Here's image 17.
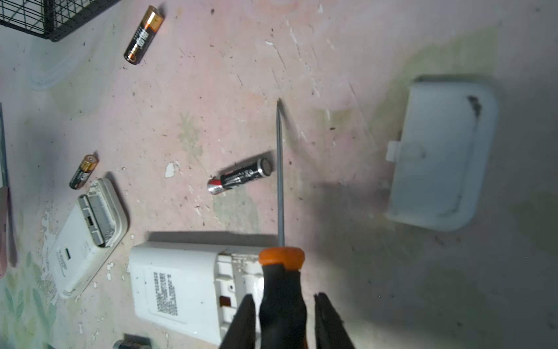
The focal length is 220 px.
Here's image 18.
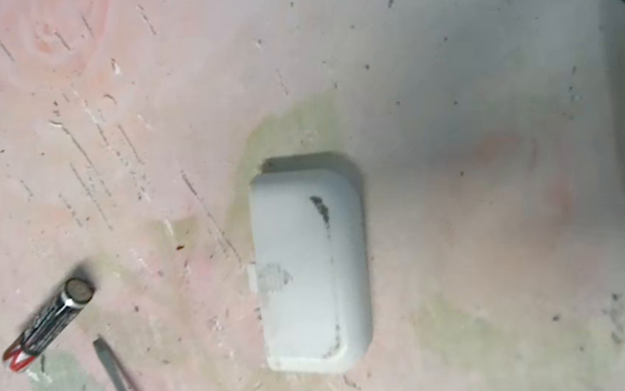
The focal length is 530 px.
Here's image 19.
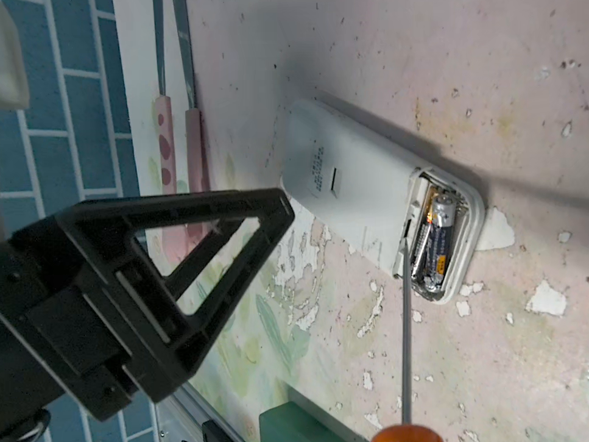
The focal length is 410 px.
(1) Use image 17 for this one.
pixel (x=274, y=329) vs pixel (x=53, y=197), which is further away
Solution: pixel (x=53, y=197)
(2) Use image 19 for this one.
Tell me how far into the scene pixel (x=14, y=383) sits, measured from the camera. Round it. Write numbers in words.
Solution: sixteen centimetres
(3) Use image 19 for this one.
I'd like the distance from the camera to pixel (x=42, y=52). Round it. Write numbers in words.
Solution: fifty-seven centimetres
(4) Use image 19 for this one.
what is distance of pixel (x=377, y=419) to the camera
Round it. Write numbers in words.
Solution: twenty-four centimetres
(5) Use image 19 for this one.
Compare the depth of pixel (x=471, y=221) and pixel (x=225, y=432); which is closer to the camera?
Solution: pixel (x=471, y=221)
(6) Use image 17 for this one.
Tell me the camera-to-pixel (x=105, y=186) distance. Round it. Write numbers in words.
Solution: twenty centimetres
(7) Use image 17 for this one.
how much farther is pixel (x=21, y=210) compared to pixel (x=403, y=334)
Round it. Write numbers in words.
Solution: twenty-two centimetres
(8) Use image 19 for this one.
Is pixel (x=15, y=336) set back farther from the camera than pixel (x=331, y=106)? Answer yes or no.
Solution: no
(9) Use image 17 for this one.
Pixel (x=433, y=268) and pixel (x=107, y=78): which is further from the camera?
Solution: pixel (x=107, y=78)
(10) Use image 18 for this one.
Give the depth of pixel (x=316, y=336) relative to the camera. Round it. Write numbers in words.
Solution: fifteen centimetres
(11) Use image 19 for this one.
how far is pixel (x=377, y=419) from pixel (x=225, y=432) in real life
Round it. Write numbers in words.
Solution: twenty-seven centimetres
